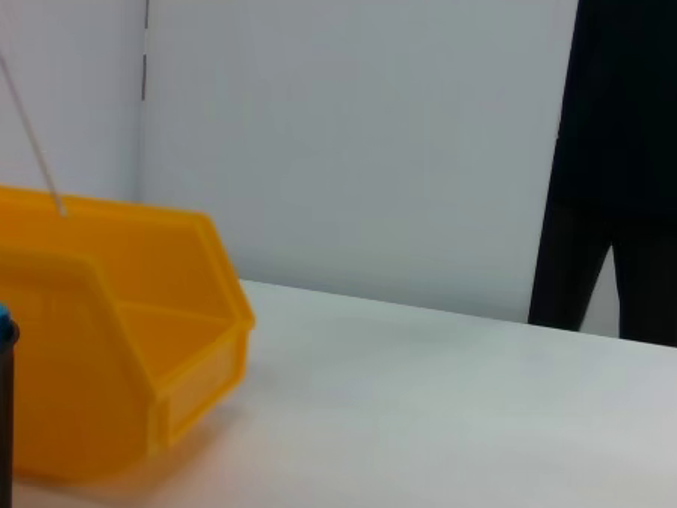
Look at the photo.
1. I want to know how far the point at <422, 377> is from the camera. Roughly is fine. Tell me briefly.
Roughly 0.65 meters from the viewpoint.
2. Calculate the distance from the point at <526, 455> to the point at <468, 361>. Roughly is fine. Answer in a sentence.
I get 0.16 meters.
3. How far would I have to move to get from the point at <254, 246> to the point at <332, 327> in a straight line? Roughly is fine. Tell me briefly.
About 0.20 meters, straight-line.
